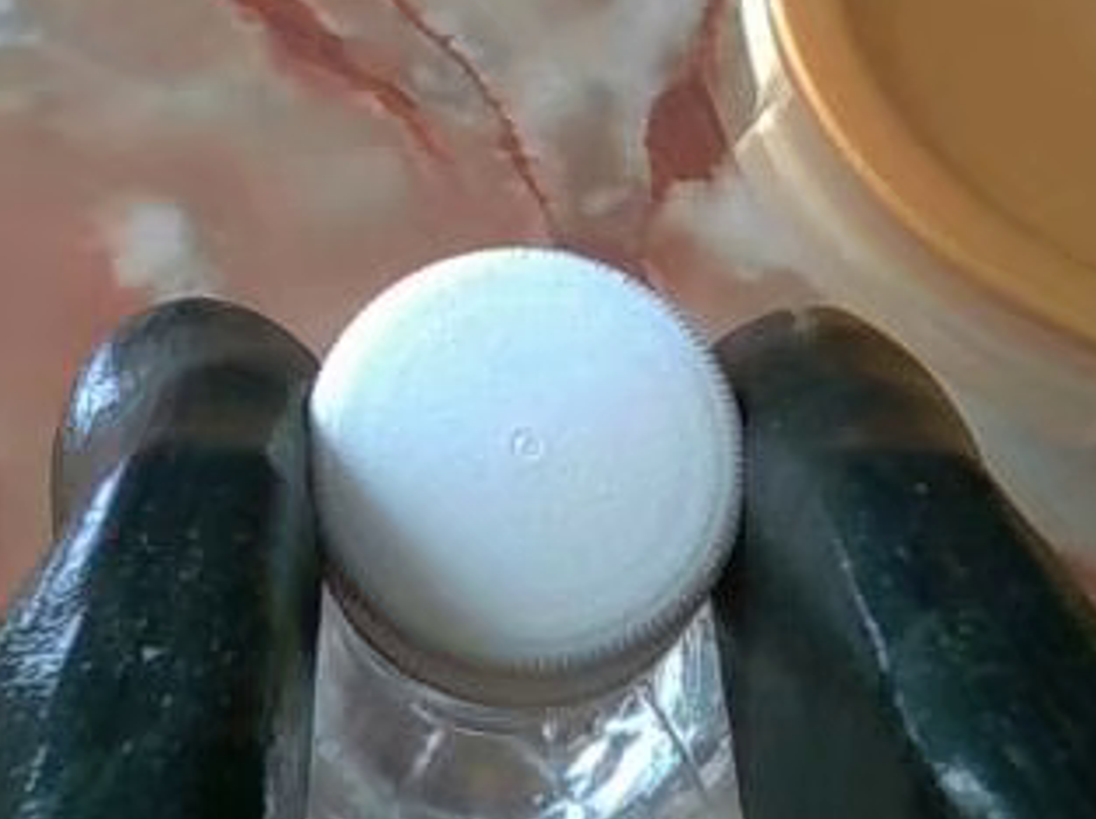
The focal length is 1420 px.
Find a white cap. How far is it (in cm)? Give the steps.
Position in the image: (526, 428)
Endpoints: (525, 250), (525, 701)
Size in pixels = 701 - 250 = 451 px
True size: about 2.9 cm
Depth = focal length * true size / size in pixels = 1420 * 2.9 / 451 = 9.1 cm
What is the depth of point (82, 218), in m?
0.241
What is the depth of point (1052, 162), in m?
0.185
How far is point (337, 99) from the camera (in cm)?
24.8
